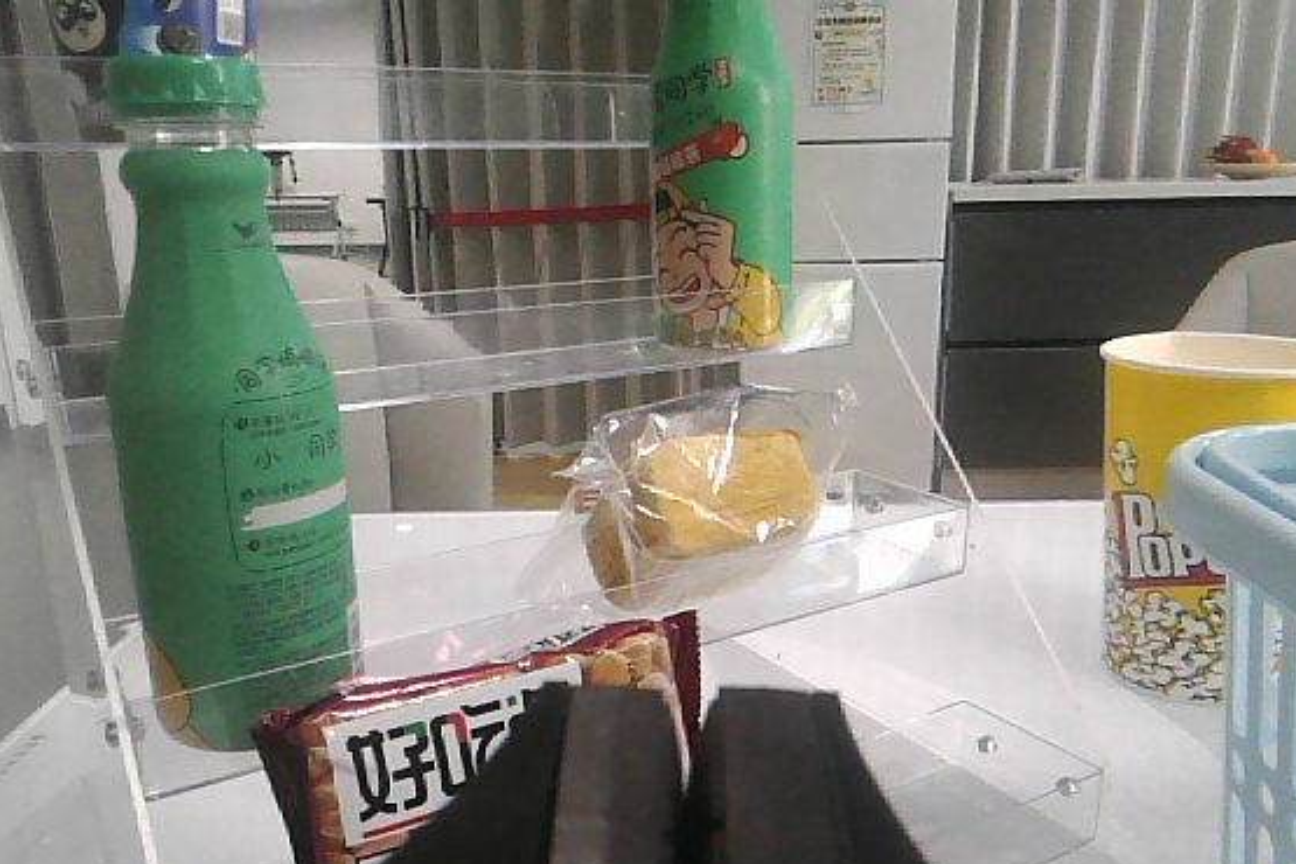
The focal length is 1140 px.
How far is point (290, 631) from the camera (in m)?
0.356
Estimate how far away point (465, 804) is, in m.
0.092
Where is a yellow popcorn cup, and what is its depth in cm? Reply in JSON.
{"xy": [1173, 384], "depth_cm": 55.4}
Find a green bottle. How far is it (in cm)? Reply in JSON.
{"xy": [218, 379], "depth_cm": 33.0}
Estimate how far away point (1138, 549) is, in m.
0.595
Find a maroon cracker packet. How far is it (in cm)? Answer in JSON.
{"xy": [370, 760], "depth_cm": 32.8}
